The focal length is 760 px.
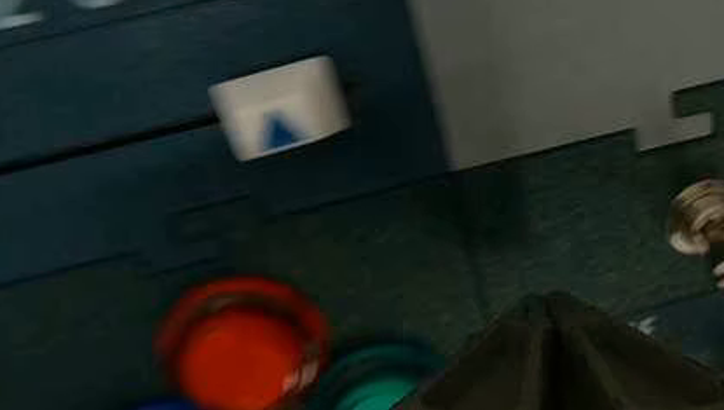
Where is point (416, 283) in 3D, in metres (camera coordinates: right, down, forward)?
(0.012, 0.016, 0.156)

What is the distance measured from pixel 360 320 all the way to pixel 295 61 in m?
0.06

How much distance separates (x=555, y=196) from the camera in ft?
0.49

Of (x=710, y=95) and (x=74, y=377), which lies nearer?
(x=710, y=95)

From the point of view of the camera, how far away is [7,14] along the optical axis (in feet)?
0.45

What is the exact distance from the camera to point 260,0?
0.440ft

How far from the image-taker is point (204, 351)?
0.15 metres

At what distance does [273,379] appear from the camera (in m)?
0.16

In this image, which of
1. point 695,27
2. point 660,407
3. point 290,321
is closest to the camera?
point 660,407

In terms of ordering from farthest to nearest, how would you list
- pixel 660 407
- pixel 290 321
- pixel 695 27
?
pixel 290 321, pixel 695 27, pixel 660 407

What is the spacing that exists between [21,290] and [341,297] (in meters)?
0.06

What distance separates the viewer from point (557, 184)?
0.483 feet

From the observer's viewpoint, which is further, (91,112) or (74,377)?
(74,377)

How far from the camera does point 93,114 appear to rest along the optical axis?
14.3 centimetres

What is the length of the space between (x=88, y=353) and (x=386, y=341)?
0.06 meters

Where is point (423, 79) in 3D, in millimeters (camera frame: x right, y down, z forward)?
(12, -23, 139)

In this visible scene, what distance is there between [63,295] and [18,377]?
0.071 ft

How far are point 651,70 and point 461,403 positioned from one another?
0.08m

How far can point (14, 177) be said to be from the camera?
14.8 cm

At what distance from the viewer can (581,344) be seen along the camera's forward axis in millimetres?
107

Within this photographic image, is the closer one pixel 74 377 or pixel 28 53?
pixel 28 53

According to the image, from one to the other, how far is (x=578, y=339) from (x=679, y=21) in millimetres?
66

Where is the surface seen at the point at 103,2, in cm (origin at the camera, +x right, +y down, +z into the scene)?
(-4.2, -3.4, 13.5)
